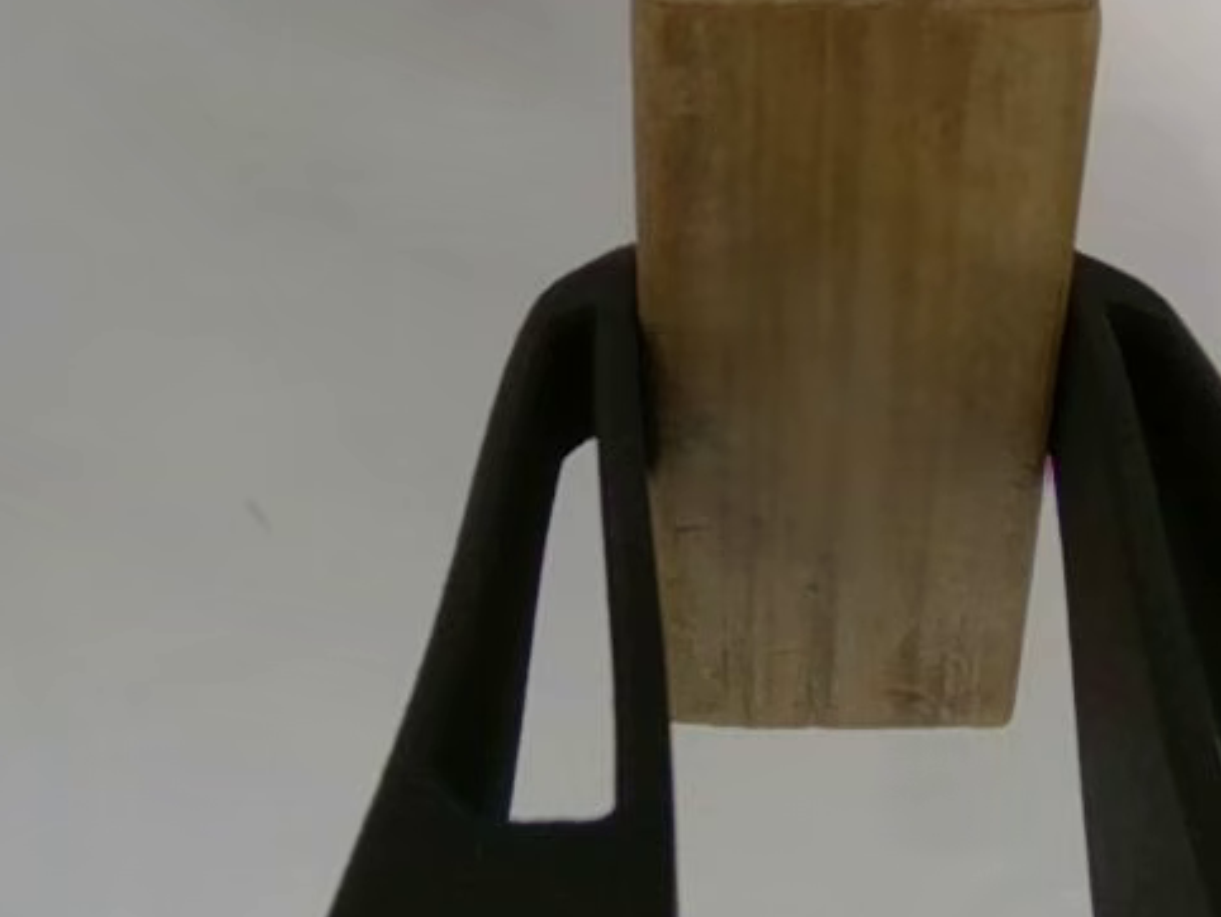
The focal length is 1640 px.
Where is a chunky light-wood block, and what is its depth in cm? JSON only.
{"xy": [870, 3], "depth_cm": 10.0}
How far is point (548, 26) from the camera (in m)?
0.21
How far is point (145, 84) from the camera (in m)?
0.21
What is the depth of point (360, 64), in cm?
21.0
